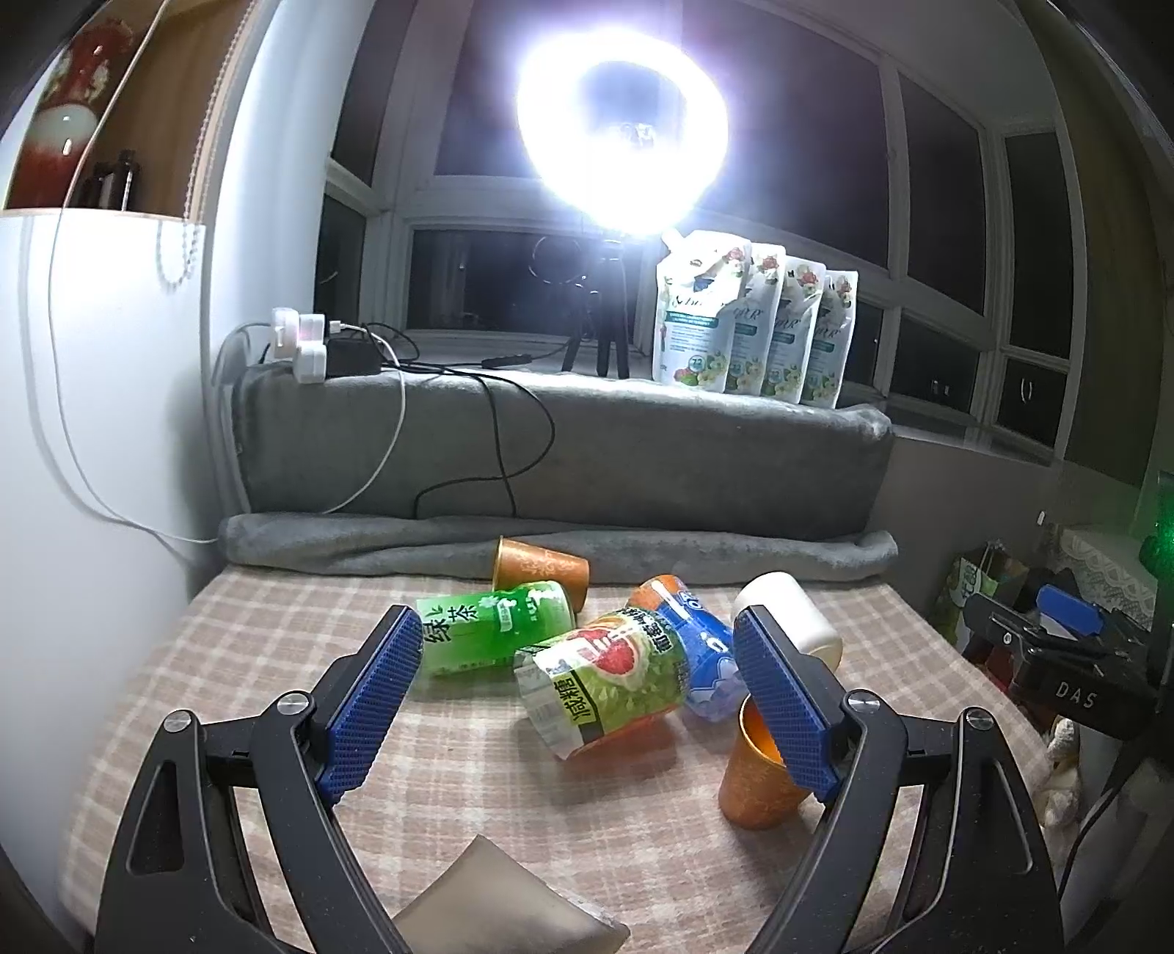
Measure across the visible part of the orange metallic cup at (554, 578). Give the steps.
Real size ≈ 8.4 cm
Endpoints: (494, 562), (587, 588)
Size in the image = √((587 - 494)² + (588 - 562)²) = 97 px
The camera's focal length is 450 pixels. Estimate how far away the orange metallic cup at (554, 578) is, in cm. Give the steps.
Distance from the camera = focal length · real size / size in the image = 450 · 8.4 / 97 = 39.0 cm
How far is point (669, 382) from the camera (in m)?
0.57
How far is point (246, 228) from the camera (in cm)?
38.4
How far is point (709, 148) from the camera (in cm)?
42.5
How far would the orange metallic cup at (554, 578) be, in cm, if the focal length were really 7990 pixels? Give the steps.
Distance from the camera = focal length · real size / size in the image = 7990 · 8.4 / 97 = 691.9 cm
